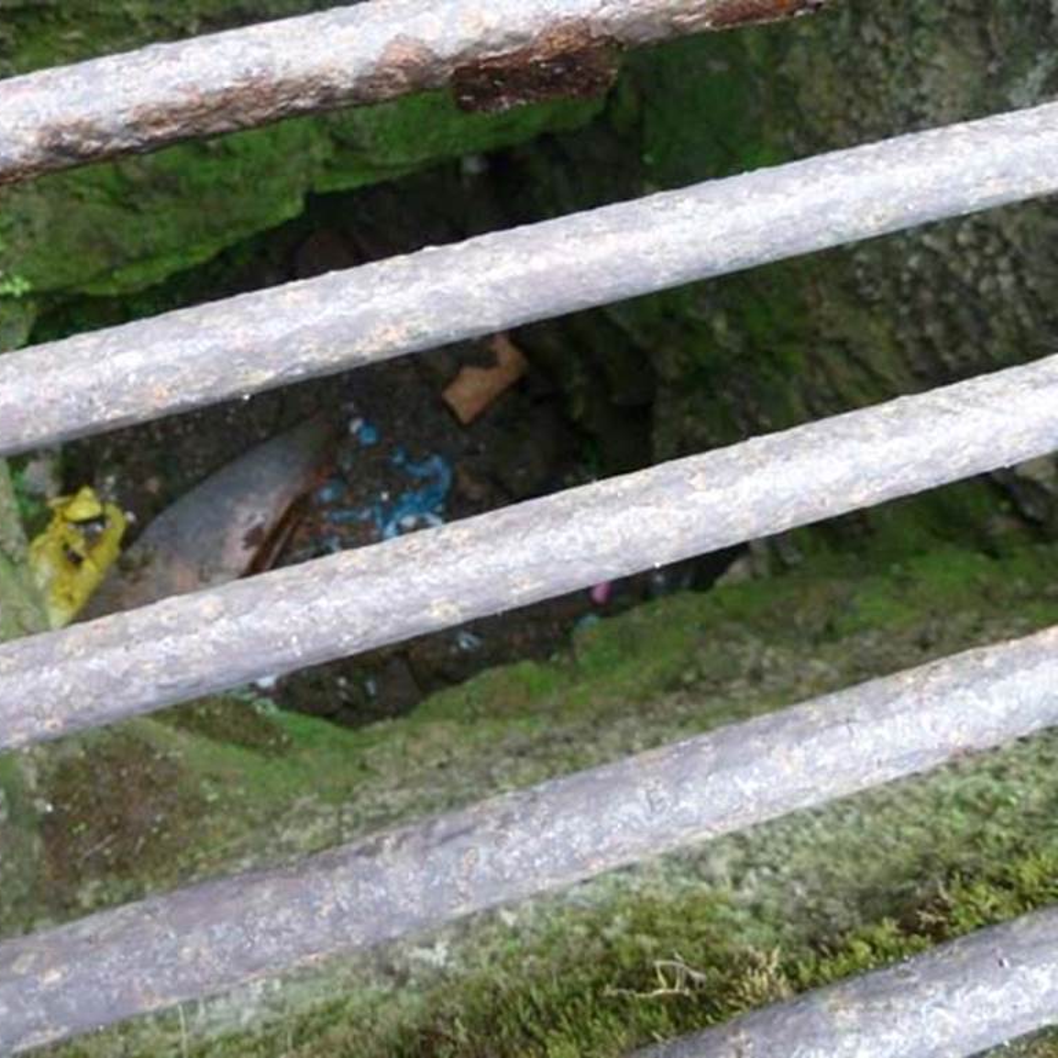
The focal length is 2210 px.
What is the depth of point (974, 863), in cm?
78.1
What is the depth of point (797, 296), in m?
1.031
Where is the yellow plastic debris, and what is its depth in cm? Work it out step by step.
Position in the image: (74, 552)
Edge pixels: (51, 626), (96, 495)
Size in the image = √((96 - 51)² + (626 - 495)²) = 139 px
Actual size ≈ 7.0 cm
Distance = focal length × actual size / size in the image = 2210 × 7.0 / 139 = 111.3 cm
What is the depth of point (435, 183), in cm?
118.8
